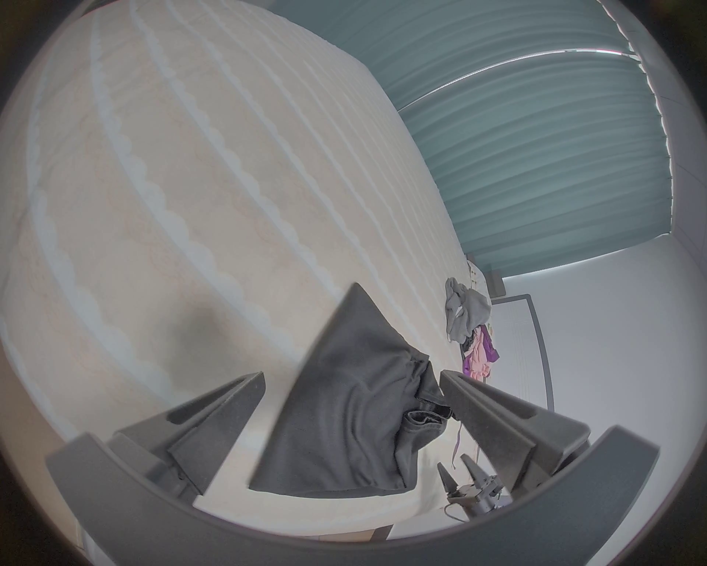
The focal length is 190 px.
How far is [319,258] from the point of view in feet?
0.64

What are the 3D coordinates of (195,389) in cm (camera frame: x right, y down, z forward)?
(-9.8, 6.6, 8.9)

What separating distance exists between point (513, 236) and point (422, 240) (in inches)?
57.91

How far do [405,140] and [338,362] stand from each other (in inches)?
37.21

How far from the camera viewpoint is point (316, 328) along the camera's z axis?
17.5 cm

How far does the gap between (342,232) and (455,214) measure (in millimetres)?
1567

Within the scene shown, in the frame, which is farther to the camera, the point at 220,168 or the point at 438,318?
the point at 438,318

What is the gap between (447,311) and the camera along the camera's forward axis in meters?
0.53

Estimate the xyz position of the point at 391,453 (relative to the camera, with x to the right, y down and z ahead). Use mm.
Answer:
(51, 223, 197)

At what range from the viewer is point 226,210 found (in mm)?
128

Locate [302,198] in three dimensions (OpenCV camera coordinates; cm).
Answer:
(-5.5, -9.2, 19.3)

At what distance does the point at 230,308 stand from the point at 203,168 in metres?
0.11

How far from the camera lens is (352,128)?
1.074ft

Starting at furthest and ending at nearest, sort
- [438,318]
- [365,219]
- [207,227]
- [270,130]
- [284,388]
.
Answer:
[438,318] → [365,219] → [270,130] → [284,388] → [207,227]

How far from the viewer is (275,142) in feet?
0.57

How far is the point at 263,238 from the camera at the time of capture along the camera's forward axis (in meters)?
0.15

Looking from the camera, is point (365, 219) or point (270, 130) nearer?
point (270, 130)

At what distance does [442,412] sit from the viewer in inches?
10.07

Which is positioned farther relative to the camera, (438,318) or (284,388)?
(438,318)

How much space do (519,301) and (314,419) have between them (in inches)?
69.76

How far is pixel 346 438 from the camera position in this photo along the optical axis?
0.509ft

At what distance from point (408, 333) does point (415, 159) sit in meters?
0.80

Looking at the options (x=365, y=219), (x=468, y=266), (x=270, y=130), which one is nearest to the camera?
(x=270, y=130)
